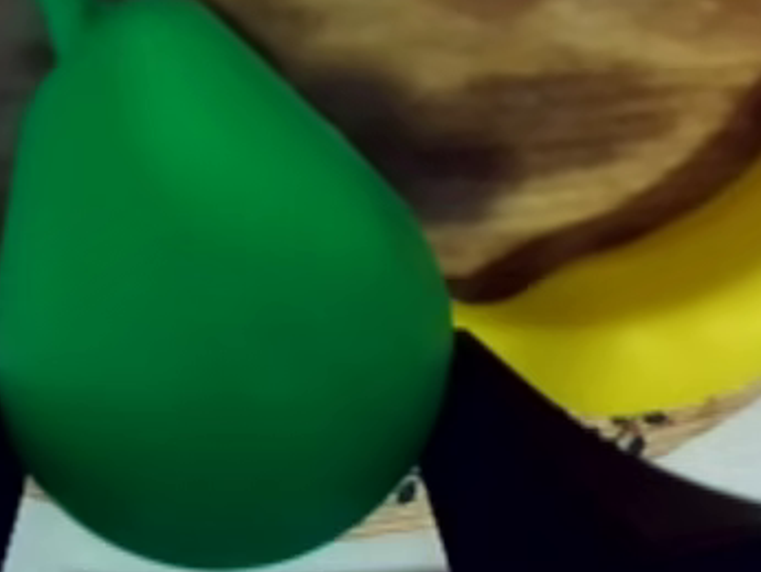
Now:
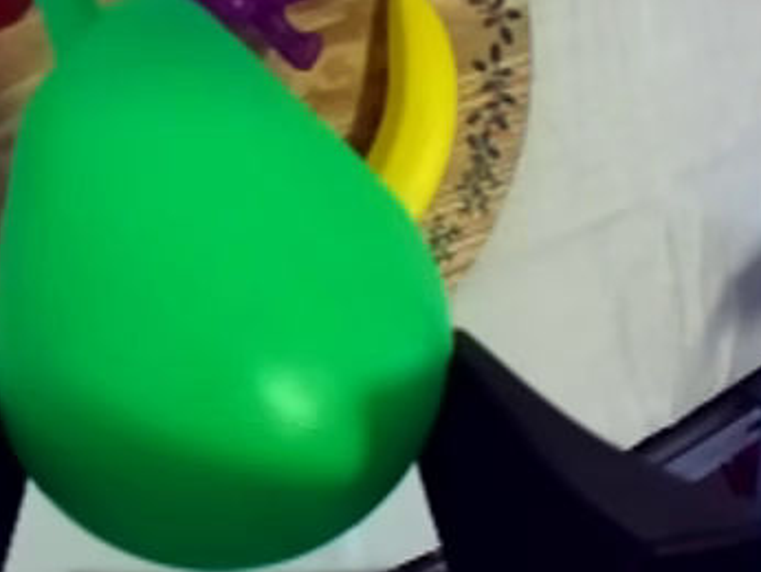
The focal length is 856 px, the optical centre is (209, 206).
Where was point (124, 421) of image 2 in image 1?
moved
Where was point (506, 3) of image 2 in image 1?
out of view
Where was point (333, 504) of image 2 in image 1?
on the gripper
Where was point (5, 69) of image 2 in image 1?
out of view
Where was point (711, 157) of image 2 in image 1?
out of view
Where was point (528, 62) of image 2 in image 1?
out of view
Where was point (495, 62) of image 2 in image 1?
out of view
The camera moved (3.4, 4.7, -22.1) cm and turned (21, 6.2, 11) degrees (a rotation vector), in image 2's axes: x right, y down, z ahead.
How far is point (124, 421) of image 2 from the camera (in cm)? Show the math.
Same point in image 1: it moved, so can't triangulate
Depth: about 10.6 cm
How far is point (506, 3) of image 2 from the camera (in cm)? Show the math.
Same point in image 1: out of view, so can't triangulate
Depth: about 38.8 cm
